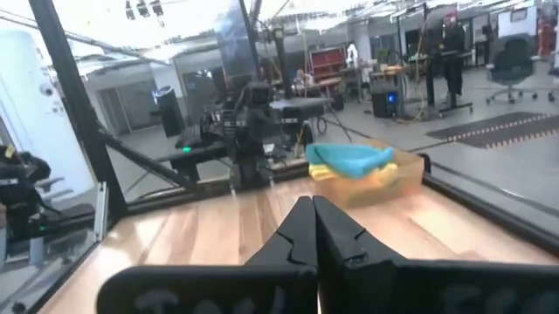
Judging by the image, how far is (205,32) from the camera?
3.902m

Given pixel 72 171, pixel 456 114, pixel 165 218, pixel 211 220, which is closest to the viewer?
pixel 211 220

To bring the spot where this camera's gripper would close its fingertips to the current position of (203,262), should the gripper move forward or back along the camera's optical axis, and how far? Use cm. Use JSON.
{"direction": "forward", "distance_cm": 37.6}

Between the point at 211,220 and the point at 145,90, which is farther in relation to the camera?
the point at 145,90

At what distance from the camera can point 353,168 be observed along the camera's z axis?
55.0 cm

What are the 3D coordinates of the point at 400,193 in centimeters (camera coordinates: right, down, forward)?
(24.1, 6.9, 57.0)

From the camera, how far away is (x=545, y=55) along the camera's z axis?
420.1cm

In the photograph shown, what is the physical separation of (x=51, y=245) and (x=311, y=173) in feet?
2.310

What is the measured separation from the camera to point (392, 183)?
561mm

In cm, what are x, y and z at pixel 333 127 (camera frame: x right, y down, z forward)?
(83.2, -49.6, 449.1)

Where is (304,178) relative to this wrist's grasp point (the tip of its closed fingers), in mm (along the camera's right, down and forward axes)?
(54, 34, 666)

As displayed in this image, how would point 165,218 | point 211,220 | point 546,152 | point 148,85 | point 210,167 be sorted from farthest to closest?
point 148,85 > point 546,152 > point 210,167 > point 165,218 > point 211,220

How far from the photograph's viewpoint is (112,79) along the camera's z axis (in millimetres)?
3931

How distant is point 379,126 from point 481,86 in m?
1.953

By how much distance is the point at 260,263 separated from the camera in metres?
0.059

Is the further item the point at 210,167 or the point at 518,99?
the point at 518,99

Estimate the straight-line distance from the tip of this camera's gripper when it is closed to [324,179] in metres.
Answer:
0.468

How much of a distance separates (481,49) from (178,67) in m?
4.663

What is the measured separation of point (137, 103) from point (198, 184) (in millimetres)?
3833

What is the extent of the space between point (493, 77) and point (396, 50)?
1580mm

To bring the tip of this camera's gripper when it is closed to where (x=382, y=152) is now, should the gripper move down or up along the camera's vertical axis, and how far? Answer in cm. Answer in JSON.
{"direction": "up", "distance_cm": 3.3}

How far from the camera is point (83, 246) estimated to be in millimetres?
626

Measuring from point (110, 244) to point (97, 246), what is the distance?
0.031 metres

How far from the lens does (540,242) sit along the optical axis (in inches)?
14.47

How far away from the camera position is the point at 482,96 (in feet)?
16.133

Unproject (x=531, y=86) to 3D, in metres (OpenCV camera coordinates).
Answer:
(3.934, -1.136, 4.401)

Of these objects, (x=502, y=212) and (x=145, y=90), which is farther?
(x=145, y=90)
